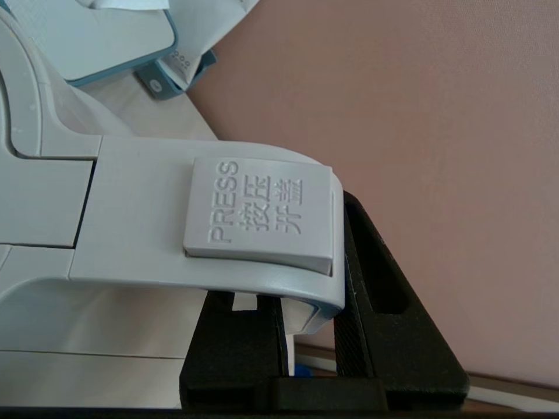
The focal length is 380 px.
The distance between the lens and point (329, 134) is 15.9 inches.
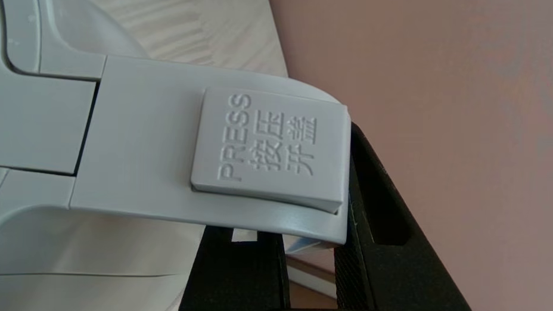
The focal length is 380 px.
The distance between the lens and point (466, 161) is 20.4 inches.
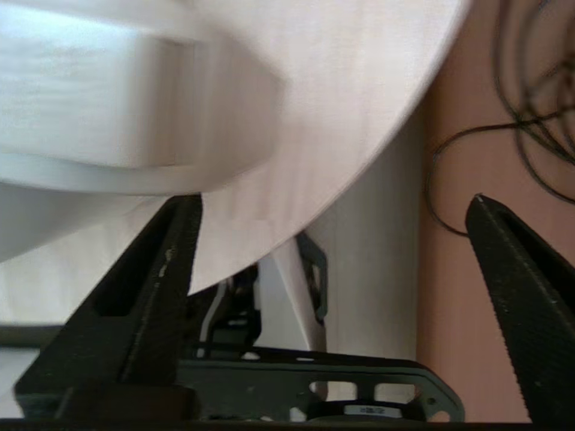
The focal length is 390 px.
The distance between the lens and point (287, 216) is 9.2 inches.
